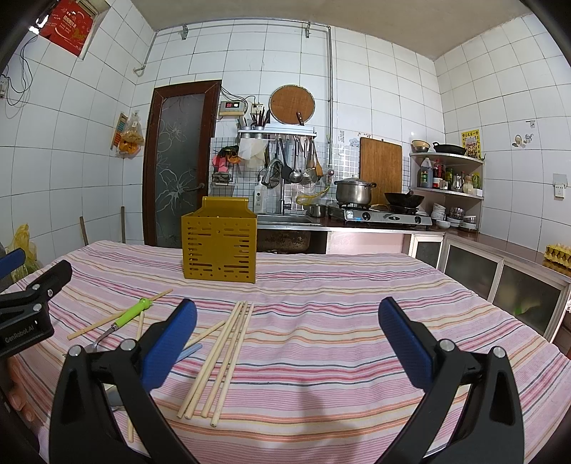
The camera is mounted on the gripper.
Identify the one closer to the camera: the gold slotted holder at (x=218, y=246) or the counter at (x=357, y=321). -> The counter
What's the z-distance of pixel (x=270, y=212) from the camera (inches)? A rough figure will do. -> 66 inches
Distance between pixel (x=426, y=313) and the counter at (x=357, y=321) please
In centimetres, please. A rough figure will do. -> 13 centimetres
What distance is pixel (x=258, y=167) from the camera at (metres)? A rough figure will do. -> 1.59 metres
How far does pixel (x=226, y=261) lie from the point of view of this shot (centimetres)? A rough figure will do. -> 42 centimetres
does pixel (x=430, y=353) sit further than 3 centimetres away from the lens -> Yes
